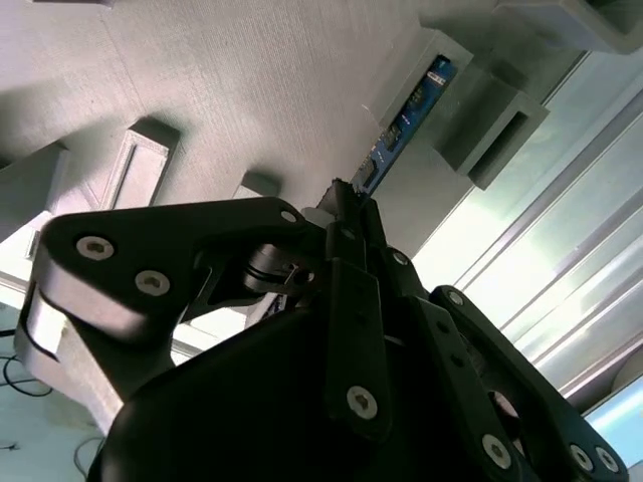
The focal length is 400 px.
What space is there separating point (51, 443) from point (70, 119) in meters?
1.787

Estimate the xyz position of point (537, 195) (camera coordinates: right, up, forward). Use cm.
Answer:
(10.3, 2.0, 18.8)

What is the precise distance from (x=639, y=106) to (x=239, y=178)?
17.4 centimetres

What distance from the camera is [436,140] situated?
0.168m

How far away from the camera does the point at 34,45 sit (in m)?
0.145

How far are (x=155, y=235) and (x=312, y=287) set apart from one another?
41 millimetres

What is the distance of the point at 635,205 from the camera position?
19.2cm

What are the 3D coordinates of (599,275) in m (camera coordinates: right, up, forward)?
(0.151, -0.021, 0.214)

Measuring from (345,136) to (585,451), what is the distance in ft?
0.423

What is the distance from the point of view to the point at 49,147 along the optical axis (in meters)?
0.160

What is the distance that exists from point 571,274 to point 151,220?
0.215 m

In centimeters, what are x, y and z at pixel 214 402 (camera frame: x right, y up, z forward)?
(-1.7, -2.6, 6.3)

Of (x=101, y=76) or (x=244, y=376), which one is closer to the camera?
(x=244, y=376)

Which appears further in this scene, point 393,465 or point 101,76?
point 101,76

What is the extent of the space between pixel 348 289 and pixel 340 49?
0.326 ft

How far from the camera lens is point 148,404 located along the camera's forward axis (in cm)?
5.8

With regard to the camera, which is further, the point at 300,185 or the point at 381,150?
the point at 300,185

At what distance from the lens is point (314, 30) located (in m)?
0.145

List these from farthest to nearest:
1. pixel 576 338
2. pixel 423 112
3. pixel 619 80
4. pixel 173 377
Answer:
1. pixel 576 338
2. pixel 619 80
3. pixel 423 112
4. pixel 173 377

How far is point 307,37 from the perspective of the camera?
0.146m

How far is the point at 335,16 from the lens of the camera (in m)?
0.143

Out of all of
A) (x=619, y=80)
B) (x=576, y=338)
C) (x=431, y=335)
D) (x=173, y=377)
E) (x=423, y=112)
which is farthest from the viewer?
(x=576, y=338)

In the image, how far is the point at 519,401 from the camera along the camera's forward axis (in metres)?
0.096
